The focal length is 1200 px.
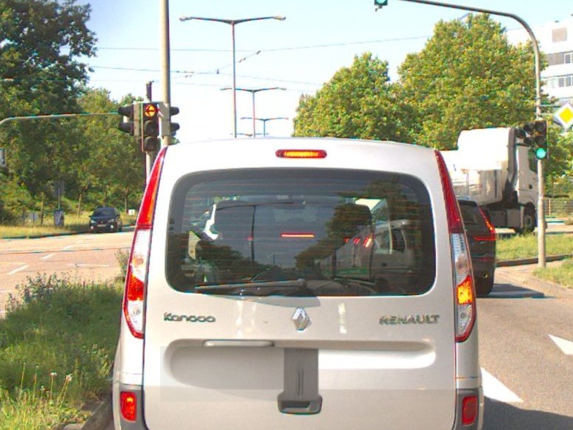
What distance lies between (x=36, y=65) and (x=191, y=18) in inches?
685

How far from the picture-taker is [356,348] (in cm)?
535

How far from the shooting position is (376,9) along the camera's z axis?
78.5ft

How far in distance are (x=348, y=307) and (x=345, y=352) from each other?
0.19m

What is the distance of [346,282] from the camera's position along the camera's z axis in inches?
209

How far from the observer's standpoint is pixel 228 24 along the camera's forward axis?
196ft

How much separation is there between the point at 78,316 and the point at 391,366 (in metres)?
7.61

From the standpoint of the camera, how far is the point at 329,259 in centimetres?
579

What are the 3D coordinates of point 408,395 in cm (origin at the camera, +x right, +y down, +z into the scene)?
(54, 77, 535)

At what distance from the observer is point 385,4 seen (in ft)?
78.4

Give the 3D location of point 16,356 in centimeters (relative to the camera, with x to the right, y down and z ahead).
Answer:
(-224, 112, 993)

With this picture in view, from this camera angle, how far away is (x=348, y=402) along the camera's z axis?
5316 millimetres

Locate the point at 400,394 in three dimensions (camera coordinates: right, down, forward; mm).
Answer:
(507, 761, 5354)

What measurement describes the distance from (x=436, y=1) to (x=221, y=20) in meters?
36.0

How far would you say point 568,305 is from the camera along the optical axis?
18152 millimetres

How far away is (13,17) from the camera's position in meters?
69.5

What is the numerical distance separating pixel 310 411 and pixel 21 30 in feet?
234
